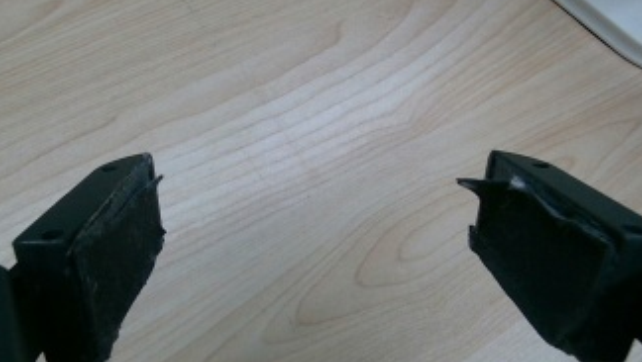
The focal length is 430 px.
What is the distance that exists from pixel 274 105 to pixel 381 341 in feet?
0.404

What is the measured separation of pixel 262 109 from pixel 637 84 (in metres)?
0.204

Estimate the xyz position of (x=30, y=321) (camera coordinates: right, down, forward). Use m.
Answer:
(-0.047, 0.023, 0.065)

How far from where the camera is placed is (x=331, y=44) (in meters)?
0.243

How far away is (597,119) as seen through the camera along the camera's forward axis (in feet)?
0.764

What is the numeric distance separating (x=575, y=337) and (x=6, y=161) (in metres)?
0.229

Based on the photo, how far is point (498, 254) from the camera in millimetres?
103

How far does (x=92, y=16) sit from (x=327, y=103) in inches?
5.72

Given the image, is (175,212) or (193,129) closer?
(175,212)

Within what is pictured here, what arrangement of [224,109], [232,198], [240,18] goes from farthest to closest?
[240,18] → [224,109] → [232,198]

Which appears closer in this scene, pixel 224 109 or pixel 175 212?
pixel 175 212

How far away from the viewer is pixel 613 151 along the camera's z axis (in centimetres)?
22.4

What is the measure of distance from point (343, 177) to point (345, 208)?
0.016m

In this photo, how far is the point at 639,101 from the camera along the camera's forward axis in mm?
240

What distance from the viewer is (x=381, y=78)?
234mm

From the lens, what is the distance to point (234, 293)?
0.176m

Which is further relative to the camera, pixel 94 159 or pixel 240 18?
pixel 240 18

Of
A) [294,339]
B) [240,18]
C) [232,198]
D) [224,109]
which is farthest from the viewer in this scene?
[240,18]

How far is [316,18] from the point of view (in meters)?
0.251

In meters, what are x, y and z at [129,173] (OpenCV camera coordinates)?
(-0.041, -0.002, 0.090)

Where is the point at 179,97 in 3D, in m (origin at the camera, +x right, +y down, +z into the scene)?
(-0.073, -0.043, 0.218)

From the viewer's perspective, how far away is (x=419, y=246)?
7.57 inches

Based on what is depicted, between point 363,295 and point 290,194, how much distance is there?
5.6 cm
